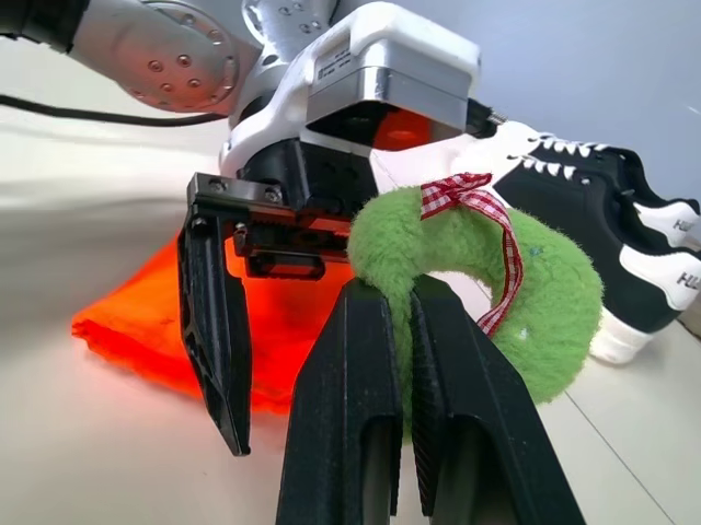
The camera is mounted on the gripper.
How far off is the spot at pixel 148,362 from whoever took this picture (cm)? 18.5 cm
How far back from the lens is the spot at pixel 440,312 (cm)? 8.1 cm
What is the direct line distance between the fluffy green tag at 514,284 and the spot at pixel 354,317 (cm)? 3.9 cm
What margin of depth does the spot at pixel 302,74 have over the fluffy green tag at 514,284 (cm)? 4.6 cm
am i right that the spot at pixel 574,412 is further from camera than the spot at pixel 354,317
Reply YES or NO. YES
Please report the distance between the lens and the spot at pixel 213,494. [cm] 17.0 cm
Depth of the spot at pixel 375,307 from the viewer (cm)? 7.9 cm
